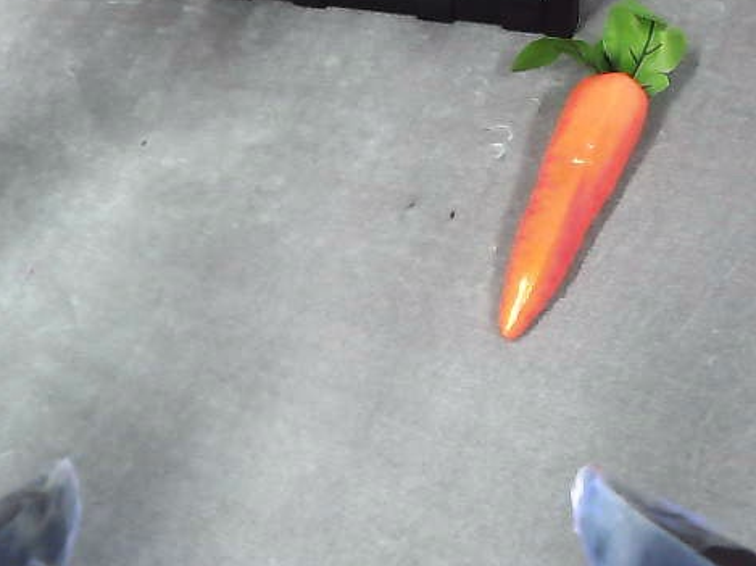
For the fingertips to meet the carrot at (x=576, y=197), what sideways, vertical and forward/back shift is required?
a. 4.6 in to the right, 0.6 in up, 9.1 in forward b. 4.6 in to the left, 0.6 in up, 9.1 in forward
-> a. 4.6 in to the right, 0.6 in up, 9.1 in forward
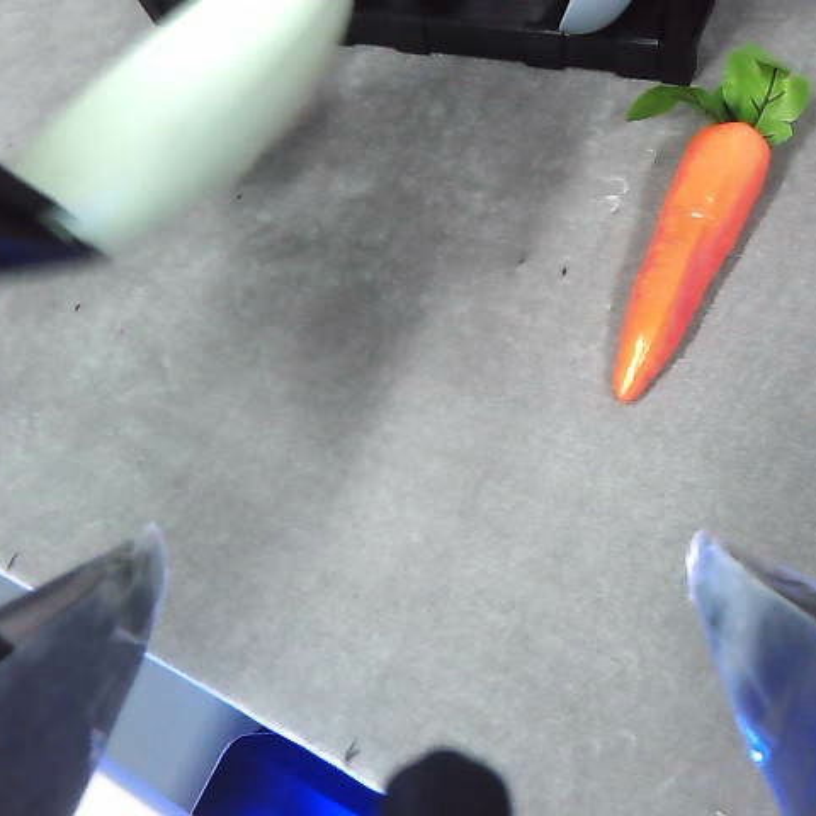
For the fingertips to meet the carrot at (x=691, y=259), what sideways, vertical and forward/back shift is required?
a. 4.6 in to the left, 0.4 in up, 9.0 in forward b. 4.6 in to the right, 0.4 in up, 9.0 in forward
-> b. 4.6 in to the right, 0.4 in up, 9.0 in forward
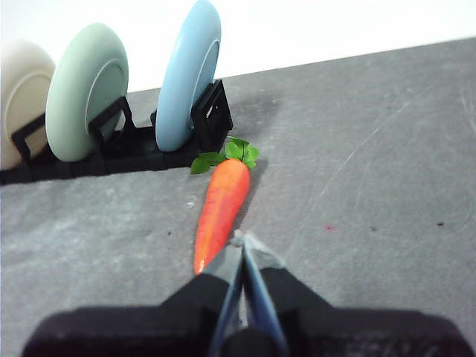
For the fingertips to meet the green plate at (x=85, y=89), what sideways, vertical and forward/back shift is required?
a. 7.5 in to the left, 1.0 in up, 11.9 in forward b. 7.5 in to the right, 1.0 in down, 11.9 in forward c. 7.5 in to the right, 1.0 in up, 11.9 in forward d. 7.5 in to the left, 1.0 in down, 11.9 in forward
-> a. 7.5 in to the left, 1.0 in up, 11.9 in forward
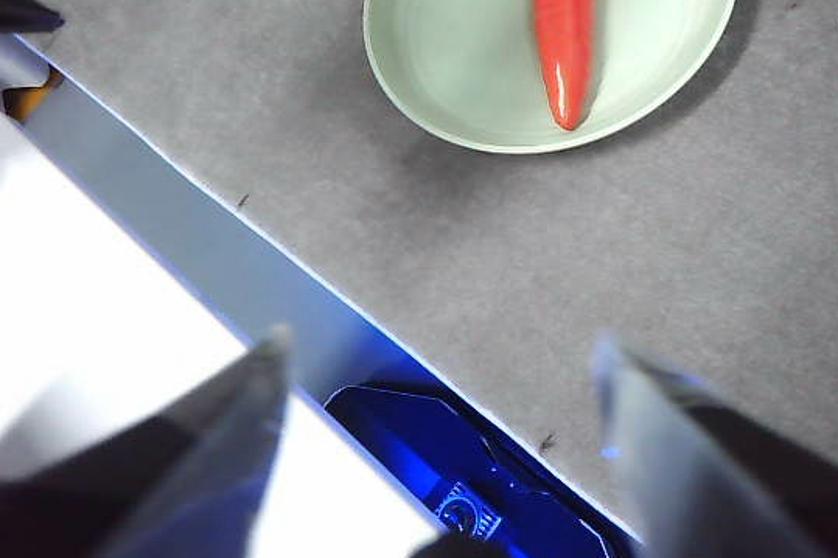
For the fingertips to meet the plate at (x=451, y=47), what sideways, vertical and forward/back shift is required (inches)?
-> 0.1 in to the right, 0.7 in up, 11.6 in forward
